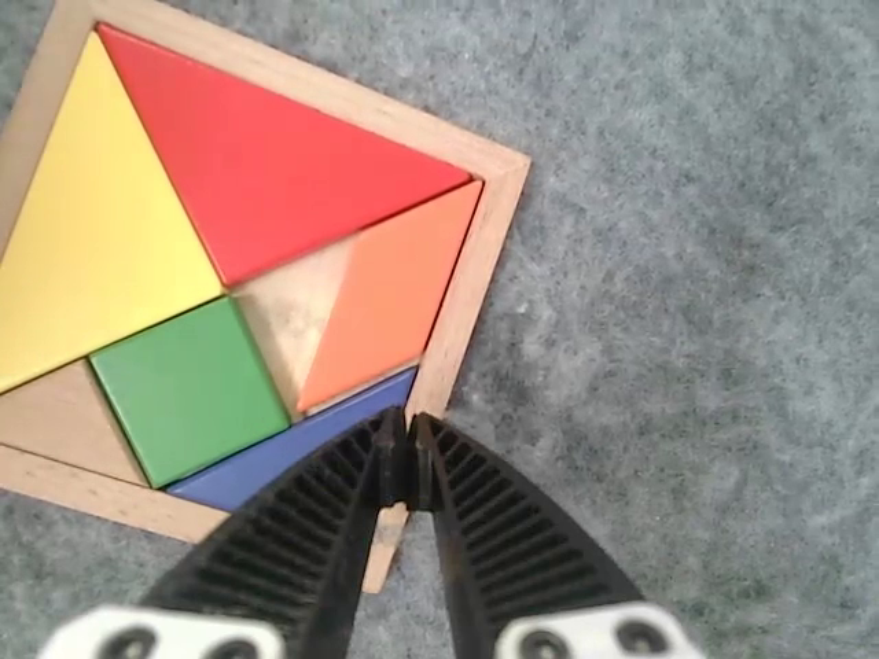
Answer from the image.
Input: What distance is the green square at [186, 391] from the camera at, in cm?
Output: Maybe 15.0 cm.
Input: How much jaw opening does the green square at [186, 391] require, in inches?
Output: It measures about 1.4 in.
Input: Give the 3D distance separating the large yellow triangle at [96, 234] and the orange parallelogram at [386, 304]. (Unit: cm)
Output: Looks like 7.0 cm.
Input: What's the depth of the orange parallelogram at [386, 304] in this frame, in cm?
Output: Somewhere near 15.9 cm.
